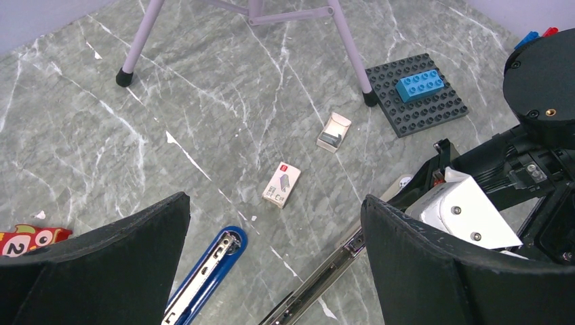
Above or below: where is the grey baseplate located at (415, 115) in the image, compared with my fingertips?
In the image, the grey baseplate located at (415, 115) is above the fingertips.

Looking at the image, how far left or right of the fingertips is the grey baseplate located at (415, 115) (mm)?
It's 198 mm right.

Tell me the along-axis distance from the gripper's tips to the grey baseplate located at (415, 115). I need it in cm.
The grey baseplate located at (415, 115): 25.6 cm.

